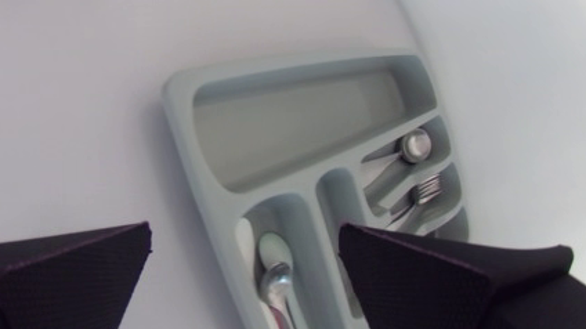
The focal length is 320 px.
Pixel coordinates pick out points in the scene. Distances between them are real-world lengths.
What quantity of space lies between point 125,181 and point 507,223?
0.686m

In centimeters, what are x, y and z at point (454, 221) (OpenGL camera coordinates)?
(23.7, -8.4, -41.3)

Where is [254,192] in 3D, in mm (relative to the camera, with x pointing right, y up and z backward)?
(-23, -17, -191)

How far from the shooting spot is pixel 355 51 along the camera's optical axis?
0.281 metres

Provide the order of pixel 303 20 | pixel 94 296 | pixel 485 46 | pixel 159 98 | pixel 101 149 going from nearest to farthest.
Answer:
pixel 94 296 < pixel 101 149 < pixel 159 98 < pixel 303 20 < pixel 485 46

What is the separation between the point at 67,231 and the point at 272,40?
0.236 metres

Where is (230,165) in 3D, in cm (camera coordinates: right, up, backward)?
(-4.5, -0.1, -22.1)

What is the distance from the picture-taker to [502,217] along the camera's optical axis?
1.813ft

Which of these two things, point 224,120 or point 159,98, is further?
point 224,120

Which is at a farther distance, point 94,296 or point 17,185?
point 17,185

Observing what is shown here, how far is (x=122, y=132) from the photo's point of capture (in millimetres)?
174

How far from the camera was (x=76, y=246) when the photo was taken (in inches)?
2.19

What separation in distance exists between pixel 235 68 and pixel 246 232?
0.368ft

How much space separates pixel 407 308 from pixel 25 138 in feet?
0.640

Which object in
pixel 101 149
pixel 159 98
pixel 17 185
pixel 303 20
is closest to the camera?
pixel 17 185

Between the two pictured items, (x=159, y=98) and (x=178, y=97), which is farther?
(x=159, y=98)

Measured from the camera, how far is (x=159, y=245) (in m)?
0.177

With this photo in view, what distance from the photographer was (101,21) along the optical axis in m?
0.171

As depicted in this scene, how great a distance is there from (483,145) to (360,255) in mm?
590

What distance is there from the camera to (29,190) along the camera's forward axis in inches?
5.05

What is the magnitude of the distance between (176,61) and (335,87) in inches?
6.90

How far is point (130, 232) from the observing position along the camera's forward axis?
8.2 cm

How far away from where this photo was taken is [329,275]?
0.217 metres
